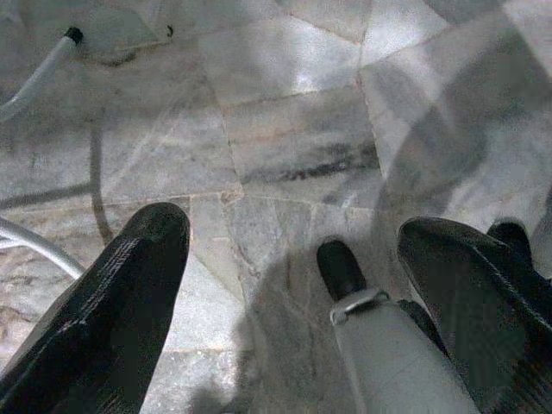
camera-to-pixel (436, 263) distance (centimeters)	8
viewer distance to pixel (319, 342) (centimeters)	66
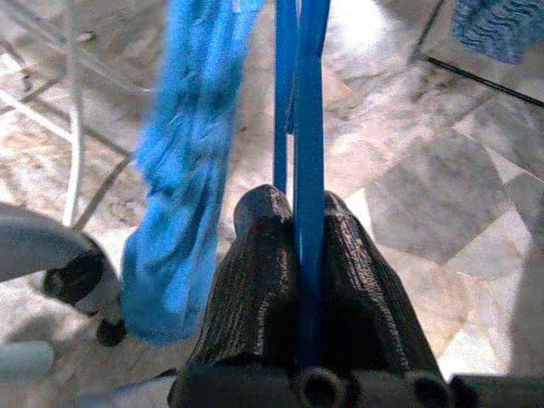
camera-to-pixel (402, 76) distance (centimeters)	117
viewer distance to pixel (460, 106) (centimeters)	112
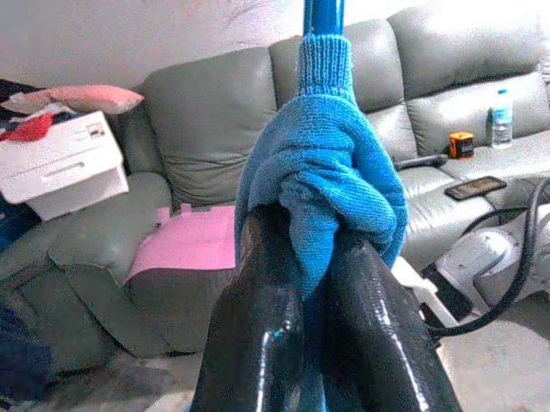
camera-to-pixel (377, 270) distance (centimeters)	7
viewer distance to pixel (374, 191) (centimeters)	8
